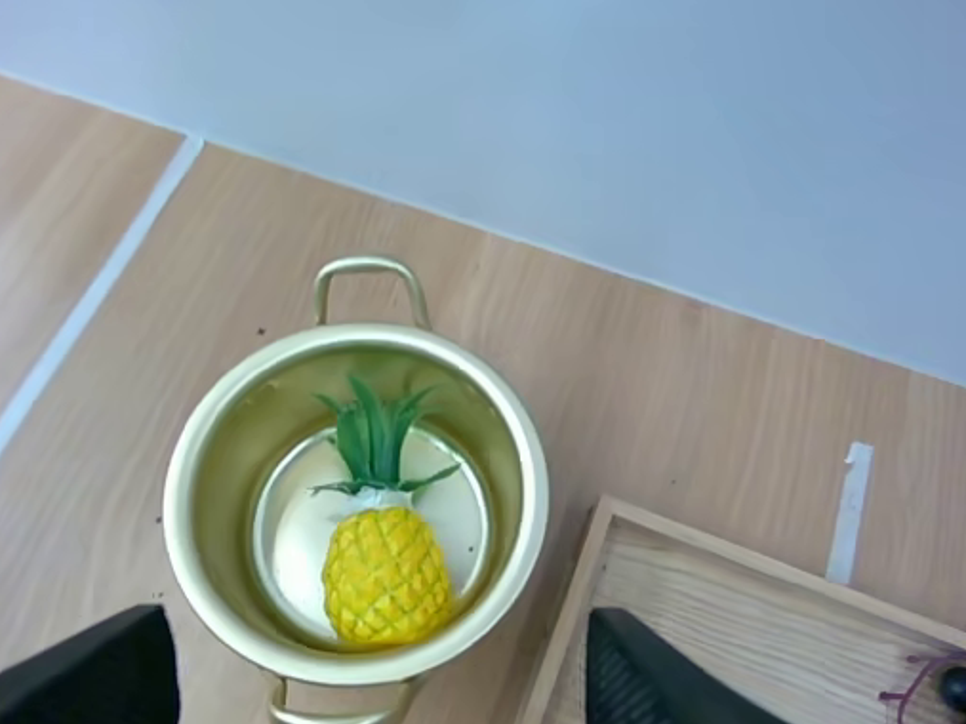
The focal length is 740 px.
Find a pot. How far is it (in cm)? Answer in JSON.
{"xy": [244, 526], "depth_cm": 37.2}
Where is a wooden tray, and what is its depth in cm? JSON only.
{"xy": [805, 644], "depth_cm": 35.7}
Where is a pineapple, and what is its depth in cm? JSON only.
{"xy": [385, 572], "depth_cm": 31.8}
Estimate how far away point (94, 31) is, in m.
0.434
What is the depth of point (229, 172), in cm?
47.8
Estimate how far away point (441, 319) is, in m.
0.437
